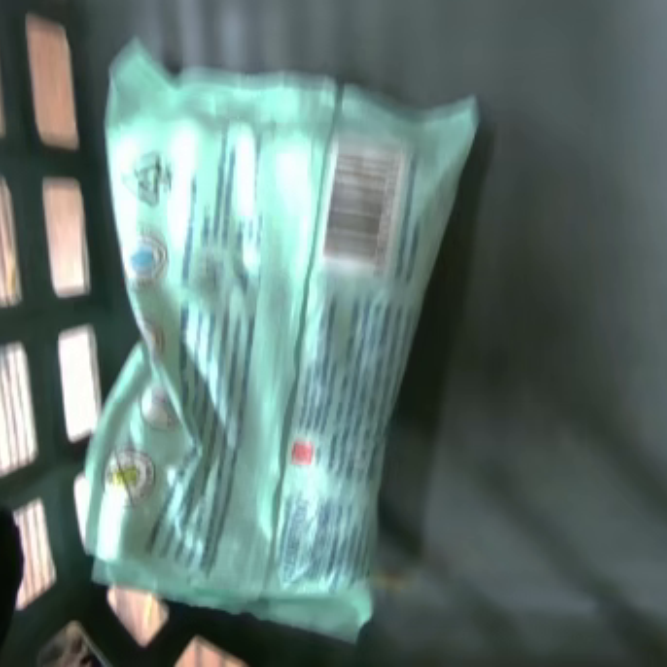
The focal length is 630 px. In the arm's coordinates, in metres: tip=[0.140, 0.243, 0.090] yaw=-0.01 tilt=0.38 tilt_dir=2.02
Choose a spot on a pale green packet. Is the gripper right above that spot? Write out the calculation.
Pale green packet: pixel (284, 177)
Where the gripper would land: (374, 444)
Offset right in the picture ≈ -0.021 m
Offset up in the picture ≈ 0.059 m
Picture right, in the arm's axes = (cos(yaw), sin(yaw)) = (cos(-0.01), sin(-0.01)) = (1.000, -0.010)
Picture up, in the arm's axes = (-sin(yaw), cos(yaw)) = (0.010, 1.000)
Move = offset right · picture right + offset up · picture up = -0.021 · (1.000, -0.010) + 0.059 · (0.010, 1.000) = (-0.020, 0.059) m
Goal = tip + move = (0.140, 0.243) + (-0.020, 0.059) = (0.120, 0.302) m
Distance to move = √((-0.020)² + 0.059²) = 0.062 m
Lined up (within 0.02 m)? 0.062 ≥ 0.02, so no
